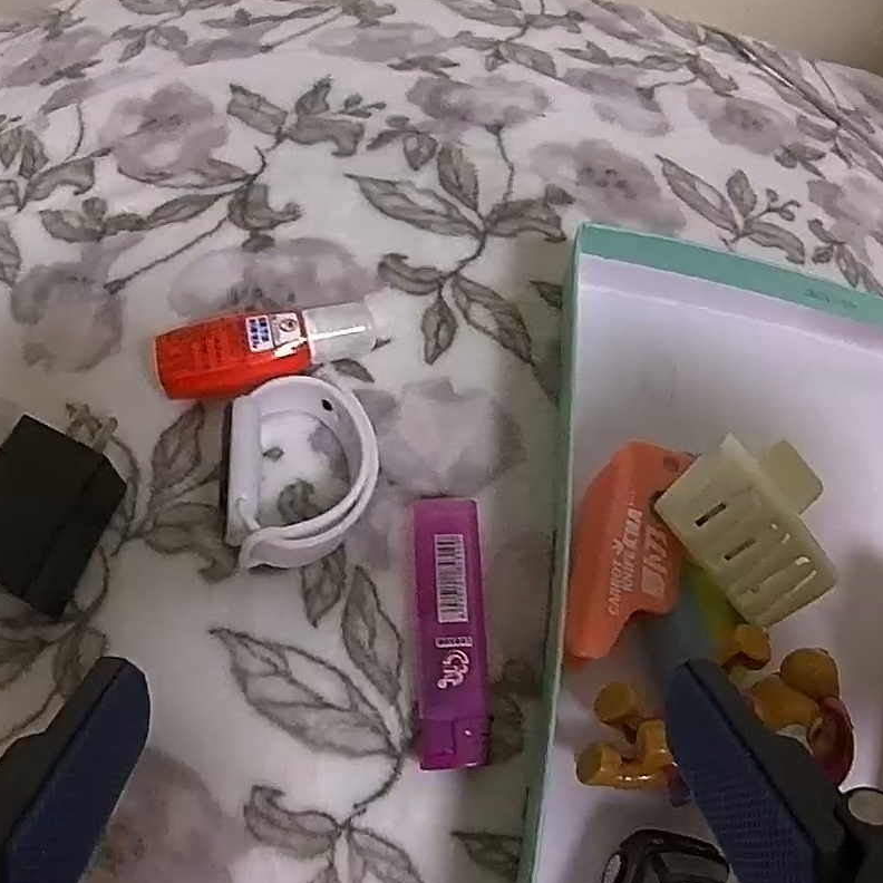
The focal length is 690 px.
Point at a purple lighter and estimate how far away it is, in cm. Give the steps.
Pixel: (450, 627)
Endpoints: (448, 497), (454, 769)
Apparent span = sqrt((454 - 448)^2 + (769 - 497)^2) = 272 px
True span: about 8.0 cm
Distance from the camera = focal length * true span / apparent span = 690 * 8.0 / 272 = 20.3 cm
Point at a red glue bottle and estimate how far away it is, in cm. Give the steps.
Pixel: (238, 359)
Endpoints: (154, 369), (373, 331)
Apparent span = sqrt((373 - 154)^2 + (369 - 331)^2) = 222 px
True span: about 7.5 cm
Distance from the camera = focal length * true span / apparent span = 690 * 7.5 / 222 = 23.3 cm
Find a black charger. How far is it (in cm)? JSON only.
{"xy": [30, 515], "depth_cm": 18.2}
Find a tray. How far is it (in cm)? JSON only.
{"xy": [795, 280], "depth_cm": 23.0}
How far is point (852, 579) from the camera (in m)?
0.204
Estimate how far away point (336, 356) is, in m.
0.232
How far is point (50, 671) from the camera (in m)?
0.188
